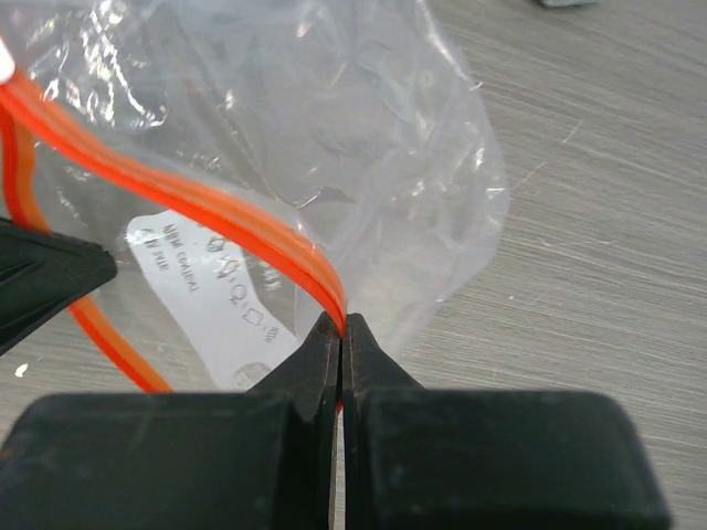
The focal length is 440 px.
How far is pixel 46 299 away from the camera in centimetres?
18.8

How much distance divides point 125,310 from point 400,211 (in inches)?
8.09

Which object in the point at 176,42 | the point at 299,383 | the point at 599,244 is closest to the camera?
the point at 299,383

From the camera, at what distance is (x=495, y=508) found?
29 millimetres

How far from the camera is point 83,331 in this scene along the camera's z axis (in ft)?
0.93

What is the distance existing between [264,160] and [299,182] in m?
0.03

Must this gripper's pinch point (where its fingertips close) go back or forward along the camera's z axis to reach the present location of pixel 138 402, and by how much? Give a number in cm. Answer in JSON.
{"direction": "back", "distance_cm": 11.5}

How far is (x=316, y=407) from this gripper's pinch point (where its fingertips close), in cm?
7.9

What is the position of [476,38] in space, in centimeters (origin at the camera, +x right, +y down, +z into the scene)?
(10.1, -18.1, 33.6)

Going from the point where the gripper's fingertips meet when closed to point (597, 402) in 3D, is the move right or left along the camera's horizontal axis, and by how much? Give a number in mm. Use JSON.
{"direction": "right", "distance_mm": 22}

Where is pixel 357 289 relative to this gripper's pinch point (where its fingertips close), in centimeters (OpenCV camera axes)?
(0.9, -0.3, 17.3)

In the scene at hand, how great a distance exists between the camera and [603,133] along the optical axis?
0.36m

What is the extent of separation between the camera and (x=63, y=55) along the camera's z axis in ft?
0.91

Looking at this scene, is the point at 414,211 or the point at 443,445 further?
the point at 414,211

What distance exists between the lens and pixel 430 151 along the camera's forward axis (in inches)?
12.92

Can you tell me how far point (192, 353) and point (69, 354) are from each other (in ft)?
0.26

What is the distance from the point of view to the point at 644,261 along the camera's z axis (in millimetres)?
372

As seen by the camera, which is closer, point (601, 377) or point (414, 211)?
point (414, 211)

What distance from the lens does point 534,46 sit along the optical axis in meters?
0.35

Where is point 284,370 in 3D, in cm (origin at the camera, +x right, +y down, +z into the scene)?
(-1.4, 2.2, 9.4)

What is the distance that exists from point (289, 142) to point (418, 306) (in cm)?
15.3

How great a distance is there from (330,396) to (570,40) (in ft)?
1.28

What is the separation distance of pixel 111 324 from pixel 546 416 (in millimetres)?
310

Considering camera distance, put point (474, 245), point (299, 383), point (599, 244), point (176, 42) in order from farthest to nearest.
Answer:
point (599, 244) > point (474, 245) > point (176, 42) > point (299, 383)

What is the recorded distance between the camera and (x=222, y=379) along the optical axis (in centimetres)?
30.3

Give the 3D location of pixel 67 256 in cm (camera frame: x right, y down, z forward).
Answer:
(-12.6, -0.6, 19.3)

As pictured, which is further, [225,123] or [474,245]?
[474,245]
